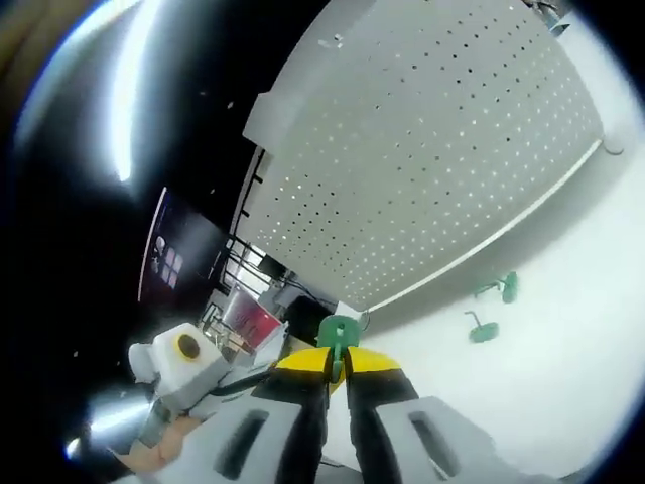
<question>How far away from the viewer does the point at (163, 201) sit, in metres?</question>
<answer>0.566 metres</answer>
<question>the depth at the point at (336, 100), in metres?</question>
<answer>0.237 metres</answer>
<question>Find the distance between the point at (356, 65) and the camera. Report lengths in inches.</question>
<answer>7.7 inches</answer>
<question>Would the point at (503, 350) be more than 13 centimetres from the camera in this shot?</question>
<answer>yes</answer>
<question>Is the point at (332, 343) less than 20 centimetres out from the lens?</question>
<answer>yes</answer>
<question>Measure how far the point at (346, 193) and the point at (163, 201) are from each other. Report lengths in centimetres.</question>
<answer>67.7 centimetres</answer>
